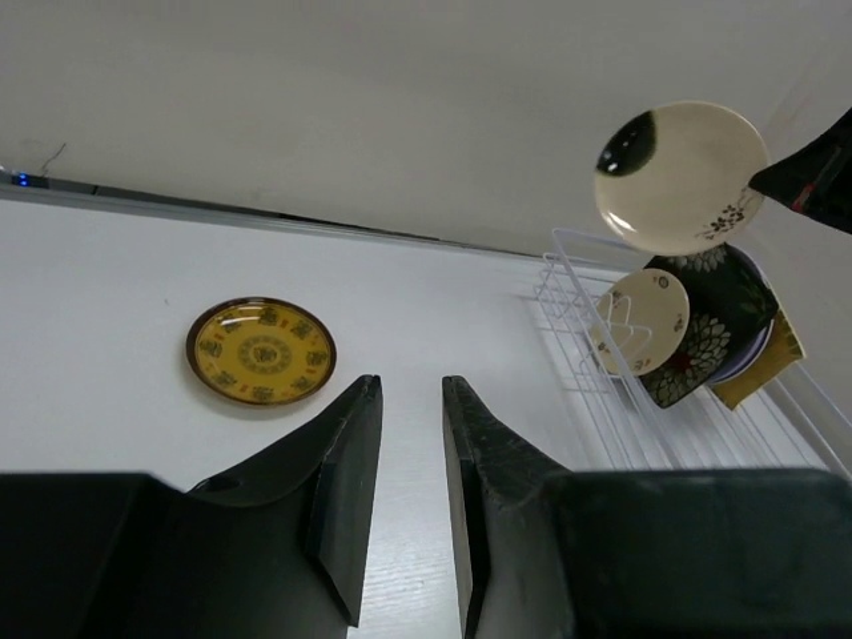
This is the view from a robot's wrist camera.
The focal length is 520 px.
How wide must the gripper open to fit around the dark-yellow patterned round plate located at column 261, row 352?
14.4 centimeters.
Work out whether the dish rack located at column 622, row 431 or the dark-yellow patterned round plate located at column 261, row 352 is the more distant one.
The dish rack.
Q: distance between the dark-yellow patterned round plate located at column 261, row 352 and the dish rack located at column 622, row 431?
43.7 centimeters.
